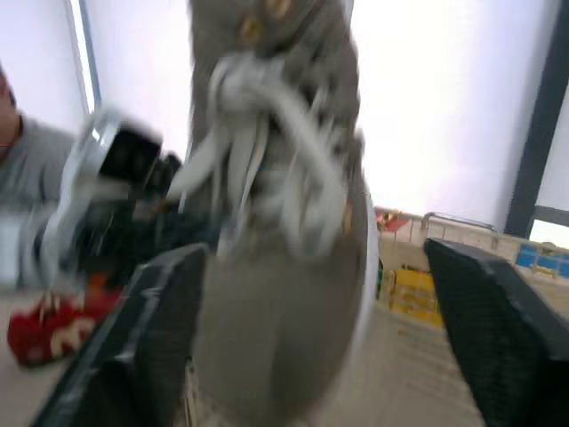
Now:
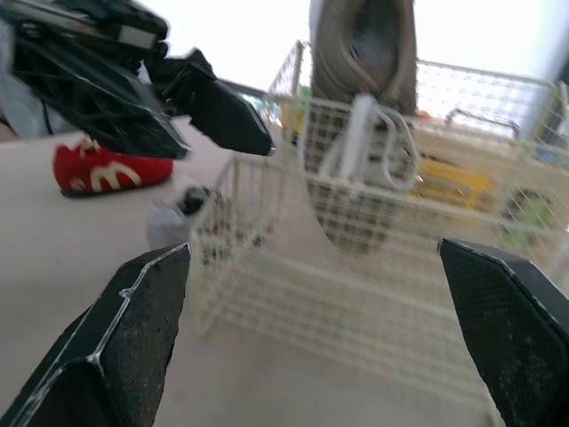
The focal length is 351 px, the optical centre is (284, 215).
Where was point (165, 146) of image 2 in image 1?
moved
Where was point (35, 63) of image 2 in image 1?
moved
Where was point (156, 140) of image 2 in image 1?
moved
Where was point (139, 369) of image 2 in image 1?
on the gripper
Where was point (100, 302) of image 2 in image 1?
on the gripper
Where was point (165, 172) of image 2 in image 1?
hidden
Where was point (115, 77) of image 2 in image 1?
moved
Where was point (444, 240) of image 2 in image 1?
on the gripper
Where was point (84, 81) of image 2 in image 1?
moved
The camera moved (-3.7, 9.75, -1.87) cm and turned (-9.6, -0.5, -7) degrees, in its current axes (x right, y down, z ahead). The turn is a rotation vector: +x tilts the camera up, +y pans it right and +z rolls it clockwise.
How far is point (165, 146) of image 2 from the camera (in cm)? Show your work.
Match in image 1: it moved, so can't triangulate
Depth by eye ≈ 12.3 cm
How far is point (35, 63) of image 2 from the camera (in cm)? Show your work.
Match in image 1: it moved, so can't triangulate
Depth by eye ≈ 13.1 cm
